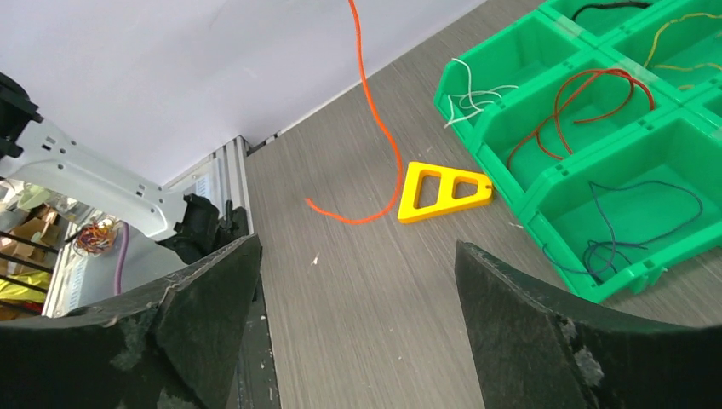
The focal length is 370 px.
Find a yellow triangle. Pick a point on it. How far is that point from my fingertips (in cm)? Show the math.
Where the fingertips would meet: pixel (355, 247), depth ≈ 14.9 cm
Yellow triangle: pixel (452, 176), depth ≈ 51.1 cm
Forward = object depth - fingertip depth = 51.1 - 14.9 = 36.2 cm
Right of the fingertips ≈ 12.7 cm
Down from the fingertips ≈ -5.7 cm
Total distance = √(forward² + right² + down²) = √(36.2² + 12.7² + (-5.7)²) = 38.8 cm
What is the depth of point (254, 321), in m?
0.560
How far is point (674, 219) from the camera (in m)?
0.381
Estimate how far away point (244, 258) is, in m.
0.133
